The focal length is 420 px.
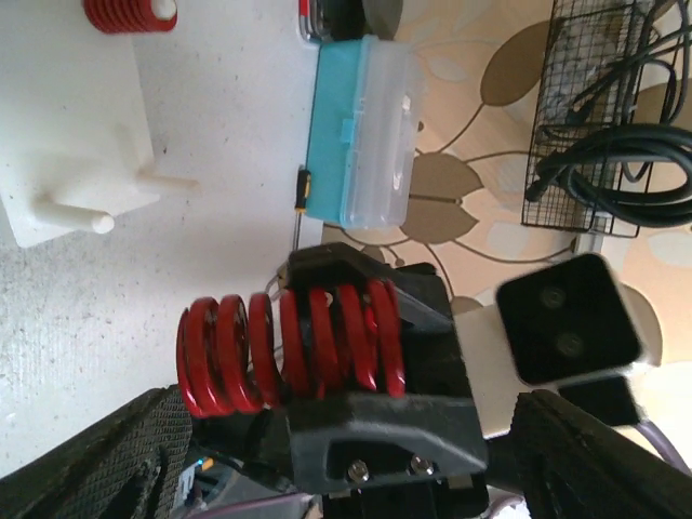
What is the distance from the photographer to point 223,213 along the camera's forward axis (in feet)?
1.541

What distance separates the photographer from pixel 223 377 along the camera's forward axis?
97 mm

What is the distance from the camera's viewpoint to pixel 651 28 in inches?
18.52

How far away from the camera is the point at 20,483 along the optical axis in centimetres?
5.4

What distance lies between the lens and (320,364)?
96 mm

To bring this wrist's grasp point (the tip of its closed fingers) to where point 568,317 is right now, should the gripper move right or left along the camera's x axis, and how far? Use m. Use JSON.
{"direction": "right", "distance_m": 0.072}

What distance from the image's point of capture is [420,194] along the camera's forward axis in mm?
729

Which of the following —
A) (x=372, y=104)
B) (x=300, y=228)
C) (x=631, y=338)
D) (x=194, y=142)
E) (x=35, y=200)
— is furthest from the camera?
(x=300, y=228)

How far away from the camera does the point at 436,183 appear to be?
0.716 m

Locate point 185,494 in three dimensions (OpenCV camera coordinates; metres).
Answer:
(-0.193, 0.265, 0.481)

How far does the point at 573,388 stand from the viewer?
13.6 centimetres

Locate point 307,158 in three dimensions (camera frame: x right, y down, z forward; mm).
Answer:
(-67, -157, 624)

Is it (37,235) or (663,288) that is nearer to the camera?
(37,235)

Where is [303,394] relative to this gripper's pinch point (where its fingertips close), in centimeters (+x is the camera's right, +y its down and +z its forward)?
(-1.2, -0.4, 0.0)

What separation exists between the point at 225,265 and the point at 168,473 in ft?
1.382

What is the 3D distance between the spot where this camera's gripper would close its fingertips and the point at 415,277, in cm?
5.0

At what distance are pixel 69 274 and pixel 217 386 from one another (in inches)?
11.22

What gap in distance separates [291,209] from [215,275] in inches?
6.97

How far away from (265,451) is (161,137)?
1.066ft

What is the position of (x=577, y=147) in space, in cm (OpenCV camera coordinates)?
(26.5, -13.8, 49.2)

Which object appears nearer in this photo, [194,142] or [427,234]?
[194,142]

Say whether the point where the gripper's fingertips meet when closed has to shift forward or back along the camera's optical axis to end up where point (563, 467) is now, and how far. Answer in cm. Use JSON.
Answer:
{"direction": "back", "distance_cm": 2.1}

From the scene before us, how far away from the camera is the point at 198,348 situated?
98 millimetres

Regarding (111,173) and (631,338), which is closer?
(631,338)

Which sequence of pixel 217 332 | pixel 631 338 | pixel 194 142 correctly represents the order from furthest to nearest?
pixel 194 142
pixel 631 338
pixel 217 332

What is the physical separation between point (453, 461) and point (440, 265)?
2.060 feet

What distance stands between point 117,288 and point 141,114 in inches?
5.72
